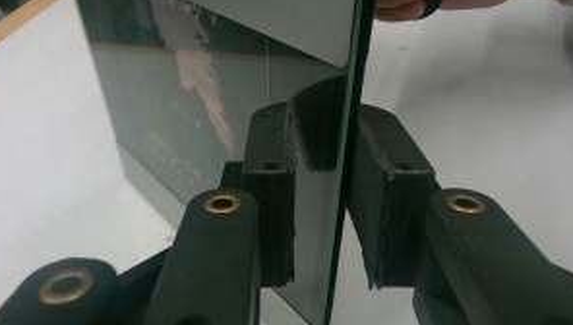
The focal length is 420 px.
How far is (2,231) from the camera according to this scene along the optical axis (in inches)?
9.66

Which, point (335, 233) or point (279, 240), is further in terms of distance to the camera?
point (335, 233)

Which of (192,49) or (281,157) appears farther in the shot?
(192,49)

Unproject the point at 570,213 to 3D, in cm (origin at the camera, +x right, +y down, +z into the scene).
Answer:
(13.0, 2.4, 18.9)

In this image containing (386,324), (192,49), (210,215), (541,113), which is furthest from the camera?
(541,113)

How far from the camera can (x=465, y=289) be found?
6.1 cm

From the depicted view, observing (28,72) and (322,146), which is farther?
(28,72)

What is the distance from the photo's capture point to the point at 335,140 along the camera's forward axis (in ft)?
0.319

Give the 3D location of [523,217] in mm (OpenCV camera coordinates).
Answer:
(110, 26, 192)

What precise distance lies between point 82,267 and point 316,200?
0.197 ft

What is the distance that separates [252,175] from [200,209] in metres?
0.012

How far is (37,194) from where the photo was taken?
10.24 inches

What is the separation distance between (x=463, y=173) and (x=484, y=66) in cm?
9.1

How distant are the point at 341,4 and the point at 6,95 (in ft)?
1.156

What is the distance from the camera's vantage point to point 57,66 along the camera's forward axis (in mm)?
360

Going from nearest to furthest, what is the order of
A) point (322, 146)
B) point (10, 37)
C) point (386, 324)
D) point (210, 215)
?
point (210, 215), point (322, 146), point (386, 324), point (10, 37)

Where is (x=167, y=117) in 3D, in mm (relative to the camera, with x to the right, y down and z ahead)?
(-51, -20, 182)

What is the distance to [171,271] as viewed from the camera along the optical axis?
0.061m

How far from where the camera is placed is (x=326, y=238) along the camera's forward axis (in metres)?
0.113

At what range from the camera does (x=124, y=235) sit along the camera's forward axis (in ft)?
0.747

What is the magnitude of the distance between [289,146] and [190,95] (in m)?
0.080

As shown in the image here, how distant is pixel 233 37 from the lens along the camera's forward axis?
0.380ft

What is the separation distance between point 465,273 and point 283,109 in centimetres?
6.0
